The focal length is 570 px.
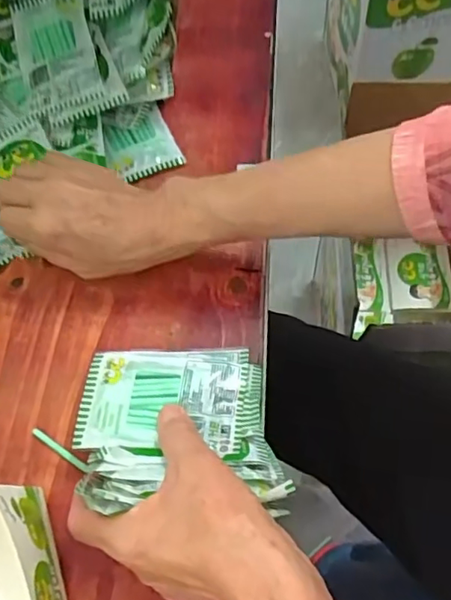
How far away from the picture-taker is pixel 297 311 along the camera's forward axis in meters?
1.132

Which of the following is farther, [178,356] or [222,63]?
[222,63]

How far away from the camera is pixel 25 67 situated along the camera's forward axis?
490mm

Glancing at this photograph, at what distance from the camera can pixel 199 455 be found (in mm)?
304

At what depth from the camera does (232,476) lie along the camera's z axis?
294 mm

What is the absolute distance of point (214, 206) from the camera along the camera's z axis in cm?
38.4

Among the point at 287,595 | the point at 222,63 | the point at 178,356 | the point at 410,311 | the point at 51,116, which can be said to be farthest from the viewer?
the point at 410,311

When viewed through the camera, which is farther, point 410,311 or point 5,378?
point 410,311

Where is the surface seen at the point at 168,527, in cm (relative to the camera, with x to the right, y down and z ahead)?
(-2.8, 11.4, 28.2)

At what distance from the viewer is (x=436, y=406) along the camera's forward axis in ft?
1.518

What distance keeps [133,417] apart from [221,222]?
139 millimetres

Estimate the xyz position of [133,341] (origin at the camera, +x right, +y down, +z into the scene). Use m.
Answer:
(-0.068, 0.031, 0.425)

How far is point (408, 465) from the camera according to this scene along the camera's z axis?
0.426 meters

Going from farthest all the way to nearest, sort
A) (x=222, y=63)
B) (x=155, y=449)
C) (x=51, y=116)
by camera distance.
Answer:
(x=222, y=63)
(x=51, y=116)
(x=155, y=449)

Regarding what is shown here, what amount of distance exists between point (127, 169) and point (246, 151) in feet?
0.337

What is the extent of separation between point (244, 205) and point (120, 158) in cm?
16.8

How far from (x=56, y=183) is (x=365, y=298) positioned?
0.623m

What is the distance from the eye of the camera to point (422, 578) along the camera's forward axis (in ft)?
1.420

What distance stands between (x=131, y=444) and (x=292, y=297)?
2.647ft

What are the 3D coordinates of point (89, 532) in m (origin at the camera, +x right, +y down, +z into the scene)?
(-0.074, 0.126, 0.308)

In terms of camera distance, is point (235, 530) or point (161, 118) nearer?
point (235, 530)

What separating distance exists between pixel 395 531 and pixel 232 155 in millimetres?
340

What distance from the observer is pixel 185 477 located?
0.295 metres
